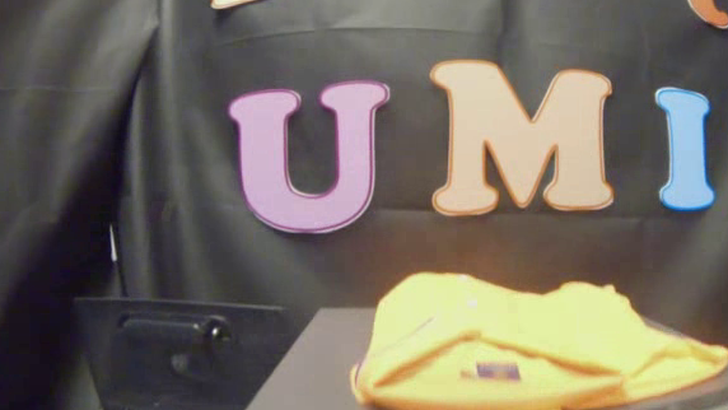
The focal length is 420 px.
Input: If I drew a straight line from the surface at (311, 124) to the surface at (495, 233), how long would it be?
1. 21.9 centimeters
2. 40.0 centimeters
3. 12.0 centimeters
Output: 2
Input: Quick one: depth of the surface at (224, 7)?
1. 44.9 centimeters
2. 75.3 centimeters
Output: 2
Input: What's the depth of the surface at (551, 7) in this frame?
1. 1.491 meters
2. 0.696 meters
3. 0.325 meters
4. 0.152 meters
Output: 2
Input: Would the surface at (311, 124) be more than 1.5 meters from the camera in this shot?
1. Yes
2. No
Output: 2
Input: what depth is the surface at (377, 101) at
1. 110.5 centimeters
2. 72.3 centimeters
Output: 2
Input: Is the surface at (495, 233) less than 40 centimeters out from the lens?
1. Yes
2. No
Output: 2
